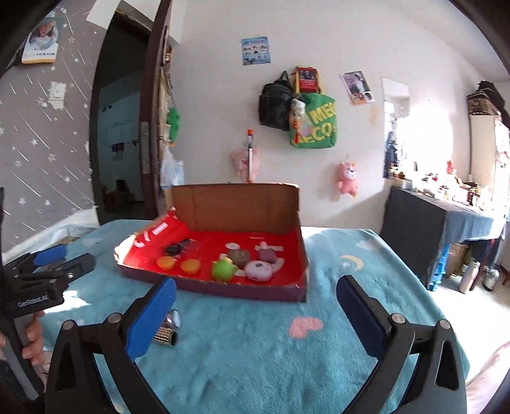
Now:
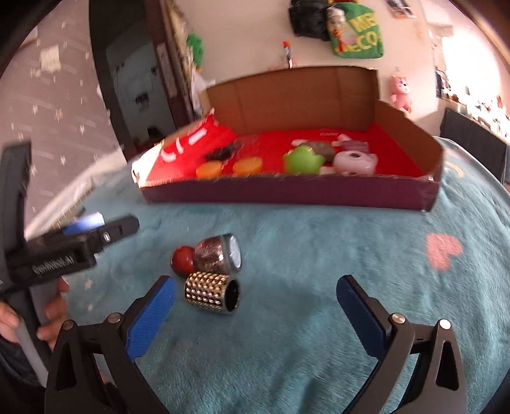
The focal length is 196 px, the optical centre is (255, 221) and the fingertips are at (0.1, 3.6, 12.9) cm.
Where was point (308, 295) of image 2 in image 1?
[212, 344]
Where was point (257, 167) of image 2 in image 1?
[196, 268]
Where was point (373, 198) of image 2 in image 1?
[260, 296]
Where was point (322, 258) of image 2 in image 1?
[222, 327]
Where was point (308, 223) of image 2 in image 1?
[219, 307]
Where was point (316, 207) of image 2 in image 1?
[227, 298]
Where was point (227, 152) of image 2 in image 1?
[179, 249]
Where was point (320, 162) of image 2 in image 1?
[234, 270]
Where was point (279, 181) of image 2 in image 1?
[204, 284]
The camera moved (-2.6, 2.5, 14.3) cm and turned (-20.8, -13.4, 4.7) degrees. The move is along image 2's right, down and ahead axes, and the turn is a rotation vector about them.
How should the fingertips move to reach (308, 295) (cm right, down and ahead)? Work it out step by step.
Same point in image 1: (212, 344)
Lens distortion: too large to triangulate
Depth ~ 11.7 cm
Right of the camera ~ 3.4 cm
Down from the camera ~ 4.8 cm
Offset = (right, down, depth) - fingertips = (3.4, 4.8, 11.7) - (0.1, 3.6, 12.9) = (3.3, 1.2, -1.2) cm
Is that point where the fingertips would close? maybe
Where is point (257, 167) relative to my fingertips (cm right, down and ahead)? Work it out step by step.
Same point in image 1: (196, 268)
Lens distortion: too large to triangulate
Depth ~ 22.5 cm
Right of the camera = (x - centre x) * depth / focal length = (257 - 255) * 22.5 / 196 = 0.2 cm
Down from the camera = (y - centre y) * depth / focal length = (167 - 221) * 22.5 / 196 = -6.2 cm
Offset = (right, down, depth) - fingertips = (0.2, -6.2, 22.5) - (0.1, 3.6, 12.9) = (0.1, -9.8, 9.6) cm
Is that point where the fingertips would close? no
